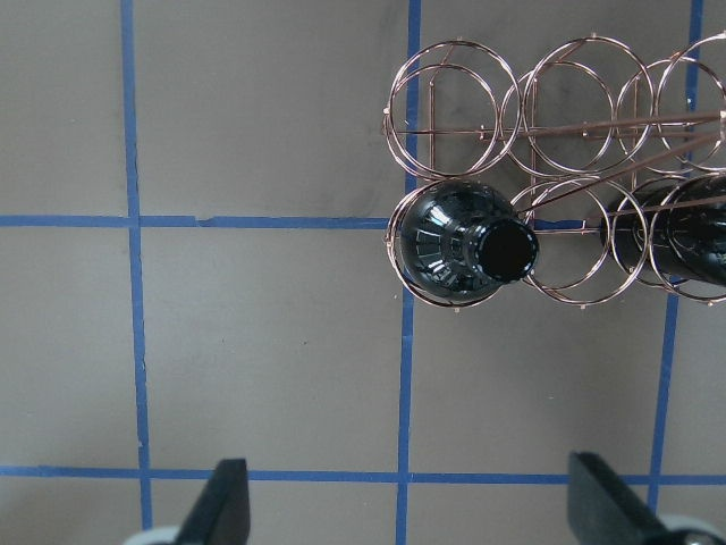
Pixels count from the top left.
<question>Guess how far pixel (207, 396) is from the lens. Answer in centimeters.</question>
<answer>48.9</answer>
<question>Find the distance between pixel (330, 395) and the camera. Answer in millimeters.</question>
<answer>489</answer>
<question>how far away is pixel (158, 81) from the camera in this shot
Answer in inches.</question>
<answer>17.7</answer>
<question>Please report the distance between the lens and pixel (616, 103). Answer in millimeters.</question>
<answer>449</answer>
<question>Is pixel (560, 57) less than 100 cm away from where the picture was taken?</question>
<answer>yes</answer>
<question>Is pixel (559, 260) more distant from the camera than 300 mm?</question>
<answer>yes</answer>
